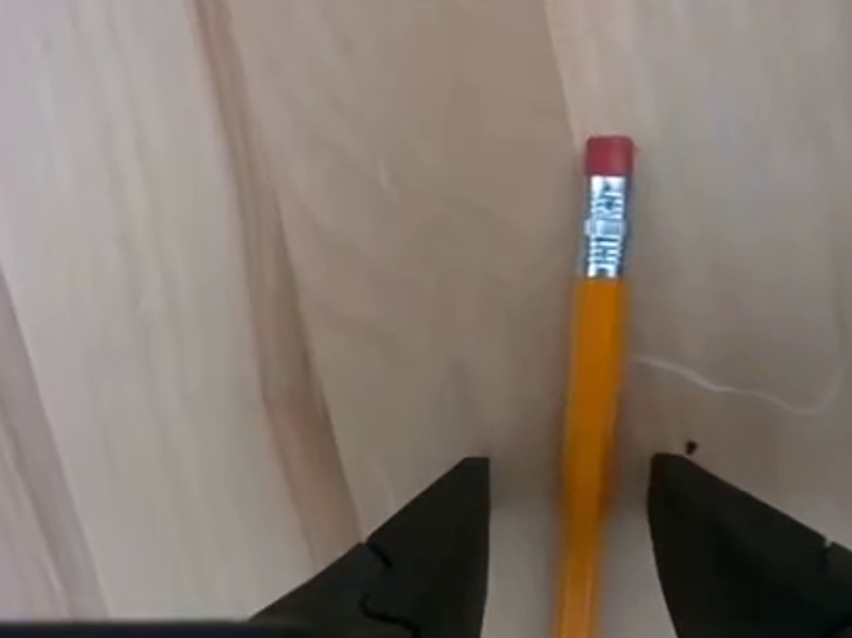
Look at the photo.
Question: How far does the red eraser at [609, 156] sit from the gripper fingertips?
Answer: About 2.0 in.

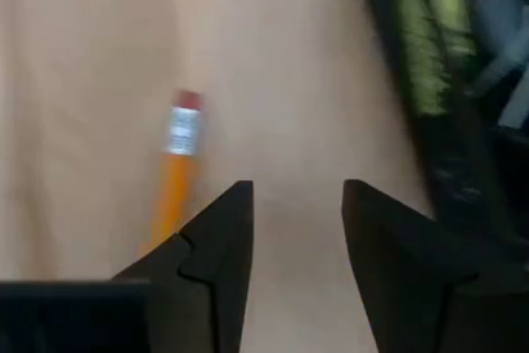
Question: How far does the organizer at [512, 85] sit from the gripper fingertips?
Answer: About 3.0 in.

